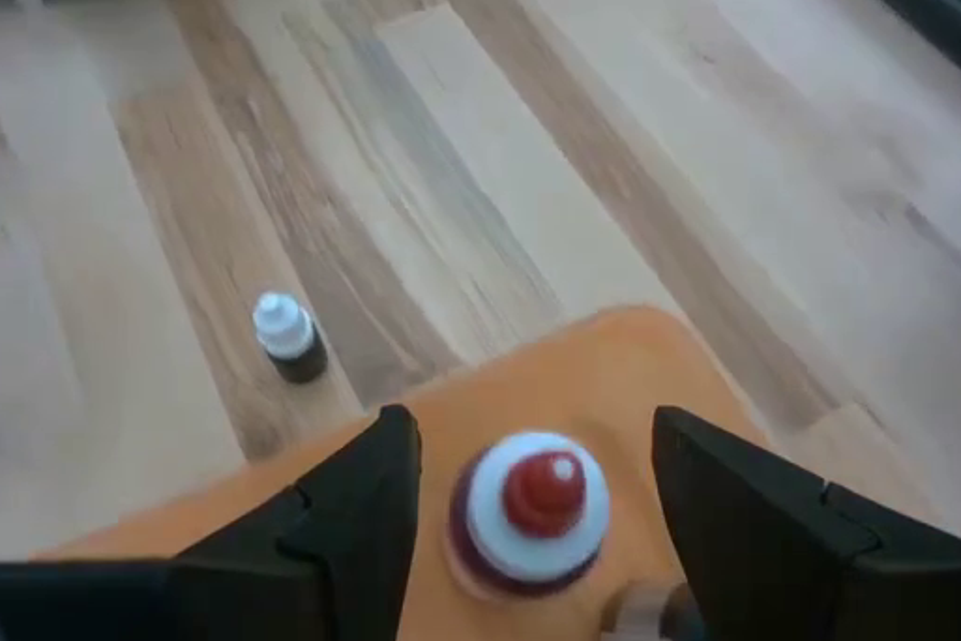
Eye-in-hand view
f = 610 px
To be at the white cap at <283, 323>, must the red-capped food coloring bottle go farther from the camera or closer to it?
a: closer
b: farther
-> b
right or left: to end up in the horizontal centre of the frame, which way does the white cap at <283, 323> move?
a: right
b: left
-> a
Considering only the image's vertical axis, to reach the red-capped food coloring bottle, which way does the white cap at <283, 323> need to move?
a: up
b: down
-> b
Which side is the white cap at <283, 323> on compared to the red-capped food coloring bottle in the image, right or left?
a: left
b: right
-> a
